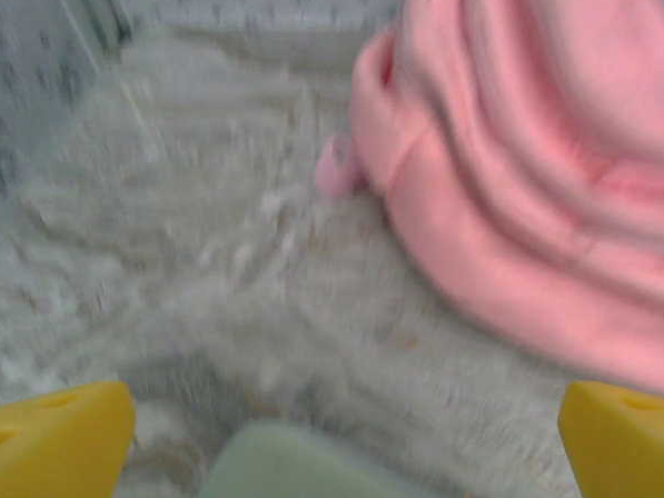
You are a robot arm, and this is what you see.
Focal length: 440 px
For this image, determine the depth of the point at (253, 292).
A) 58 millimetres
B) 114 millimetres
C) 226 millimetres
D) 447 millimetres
C
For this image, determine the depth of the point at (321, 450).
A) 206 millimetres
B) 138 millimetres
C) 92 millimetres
B
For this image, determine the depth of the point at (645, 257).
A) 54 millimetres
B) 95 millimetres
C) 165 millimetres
C
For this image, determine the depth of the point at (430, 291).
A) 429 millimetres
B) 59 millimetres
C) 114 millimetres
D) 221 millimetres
D
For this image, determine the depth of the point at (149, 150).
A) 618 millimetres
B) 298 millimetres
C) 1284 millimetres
B
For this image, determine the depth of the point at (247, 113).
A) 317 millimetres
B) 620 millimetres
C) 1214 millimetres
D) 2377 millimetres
A
